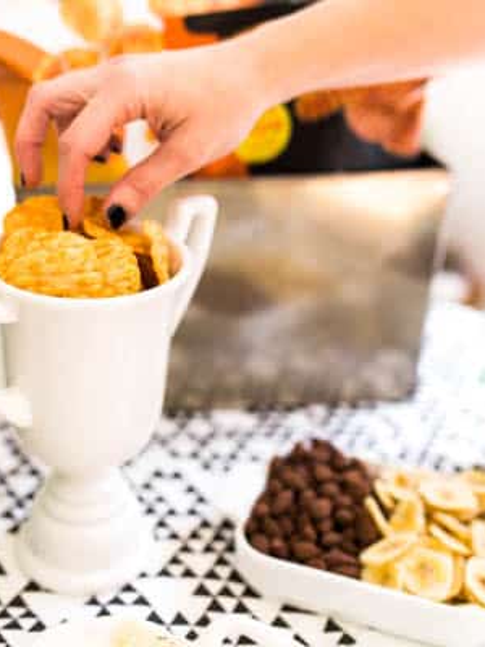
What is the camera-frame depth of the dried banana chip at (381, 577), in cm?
63.4
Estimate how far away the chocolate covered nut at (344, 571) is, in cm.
63.7
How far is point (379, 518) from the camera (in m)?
0.673
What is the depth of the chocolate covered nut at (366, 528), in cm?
66.5
